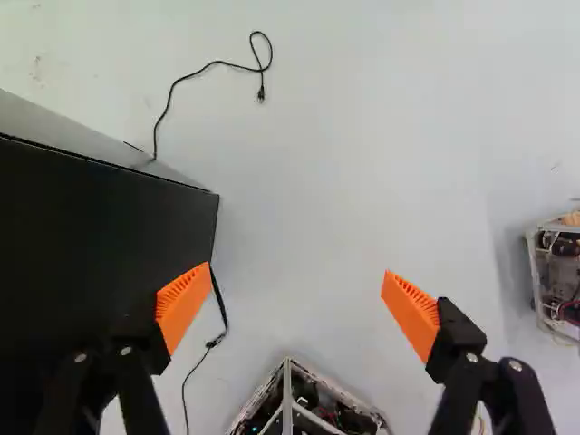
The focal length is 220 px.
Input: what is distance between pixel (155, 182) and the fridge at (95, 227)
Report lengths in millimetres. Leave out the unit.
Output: 158
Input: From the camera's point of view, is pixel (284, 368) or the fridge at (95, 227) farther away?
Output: pixel (284, 368)
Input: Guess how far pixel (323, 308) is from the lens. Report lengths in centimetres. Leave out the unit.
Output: 98.8
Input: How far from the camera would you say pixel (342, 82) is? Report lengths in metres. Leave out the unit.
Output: 0.946
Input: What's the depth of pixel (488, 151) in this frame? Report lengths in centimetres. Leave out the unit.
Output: 100.2
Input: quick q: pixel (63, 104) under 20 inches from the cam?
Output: No
